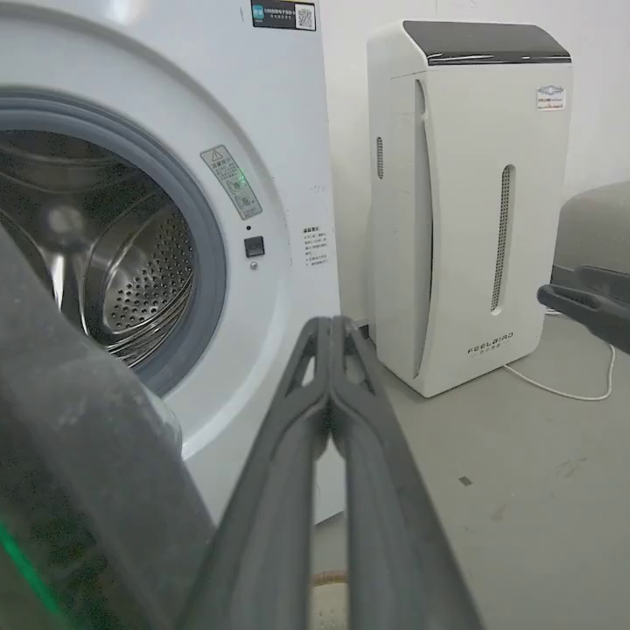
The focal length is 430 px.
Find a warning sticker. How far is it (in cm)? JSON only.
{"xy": [216, 156], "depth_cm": 43.0}
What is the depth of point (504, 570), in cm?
60.9
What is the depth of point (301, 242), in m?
0.487
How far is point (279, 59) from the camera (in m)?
0.413
